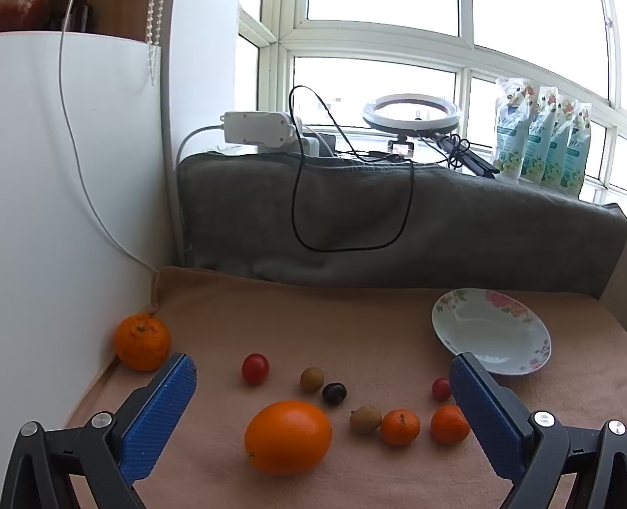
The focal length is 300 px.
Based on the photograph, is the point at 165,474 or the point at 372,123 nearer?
the point at 165,474

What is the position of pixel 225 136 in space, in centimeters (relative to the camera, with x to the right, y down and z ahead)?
(-14.0, -18.7, 43.9)

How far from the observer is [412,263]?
1.352ft

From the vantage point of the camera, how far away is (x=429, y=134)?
57.5 centimetres

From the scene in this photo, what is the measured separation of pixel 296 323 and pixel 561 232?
0.456 meters

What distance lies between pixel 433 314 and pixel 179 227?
40.0 cm

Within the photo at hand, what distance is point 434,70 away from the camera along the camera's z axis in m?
0.959

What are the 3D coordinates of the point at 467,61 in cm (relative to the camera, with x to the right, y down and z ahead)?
(57.5, -74.4, 86.8)

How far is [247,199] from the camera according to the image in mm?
420

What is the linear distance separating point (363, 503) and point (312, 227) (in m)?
0.335

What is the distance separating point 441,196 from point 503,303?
19.3 centimetres

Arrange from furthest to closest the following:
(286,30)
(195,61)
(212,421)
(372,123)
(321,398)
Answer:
(286,30), (372,123), (195,61), (321,398), (212,421)

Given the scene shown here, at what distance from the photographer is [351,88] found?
3.418 feet

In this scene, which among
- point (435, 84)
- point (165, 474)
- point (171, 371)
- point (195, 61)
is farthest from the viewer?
point (435, 84)

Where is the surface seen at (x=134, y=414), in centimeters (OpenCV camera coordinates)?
(-5.2, 4.5, 6.7)

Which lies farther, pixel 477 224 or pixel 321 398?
pixel 477 224

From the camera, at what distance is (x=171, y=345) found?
342mm

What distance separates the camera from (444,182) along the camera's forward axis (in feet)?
1.245

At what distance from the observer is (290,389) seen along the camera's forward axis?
298 mm

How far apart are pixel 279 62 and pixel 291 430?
114.4 cm

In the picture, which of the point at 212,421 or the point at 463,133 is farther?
the point at 463,133

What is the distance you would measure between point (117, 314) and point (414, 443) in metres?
0.375

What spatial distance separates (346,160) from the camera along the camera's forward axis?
0.380 m
